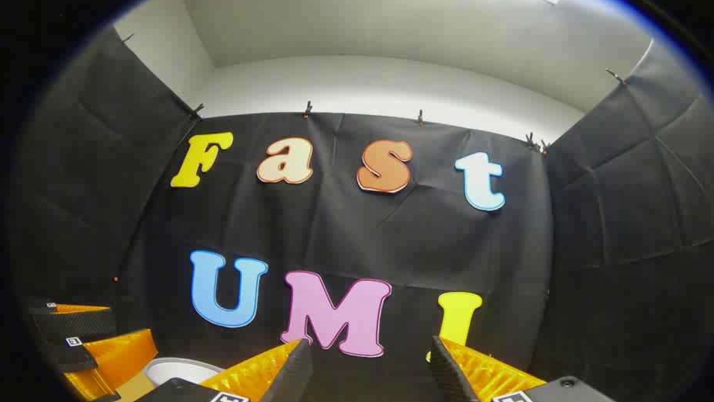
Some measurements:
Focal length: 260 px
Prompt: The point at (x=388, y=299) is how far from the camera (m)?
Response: 0.600 metres.

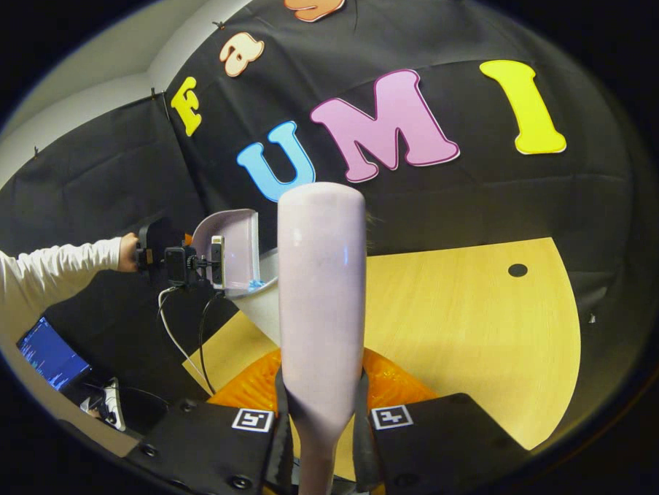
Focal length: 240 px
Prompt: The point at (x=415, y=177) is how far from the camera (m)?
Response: 0.547 metres.

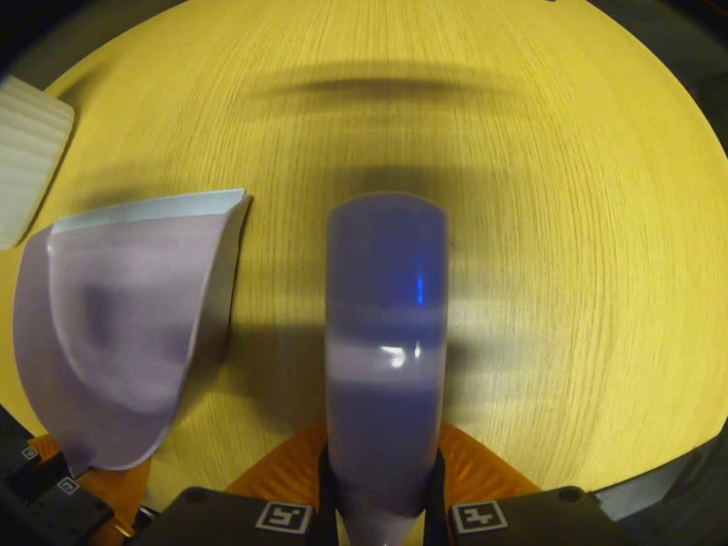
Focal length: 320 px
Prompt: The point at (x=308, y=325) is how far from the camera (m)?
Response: 0.127 metres.

